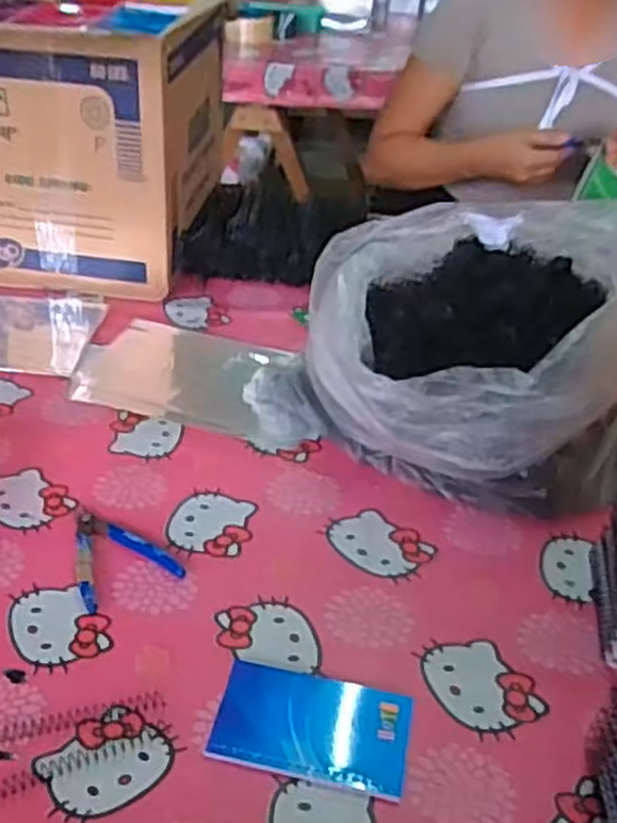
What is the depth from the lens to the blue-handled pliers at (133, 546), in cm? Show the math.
Opposite edges: (75, 570), (185, 570)
Physical size across the line of sight ≈ 9.2 cm
Apparent size = 185 - 75 = 110 px
Focal length ≈ 820 px
Distance from the camera = focal length * physical size / apparent size = 820 * 9.2 / 110 = 68.6 cm
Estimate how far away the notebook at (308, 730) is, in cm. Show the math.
Opposite edges: (218, 705), (407, 751)
Physical size across the line of sight ≈ 13.3 cm
Apparent size = sqrt((407 - 218)^2 + (751 - 705)^2) = 195 px
Distance from the camera = focal length * physical size / apparent size = 820 * 13.3 / 195 = 55.9 cm
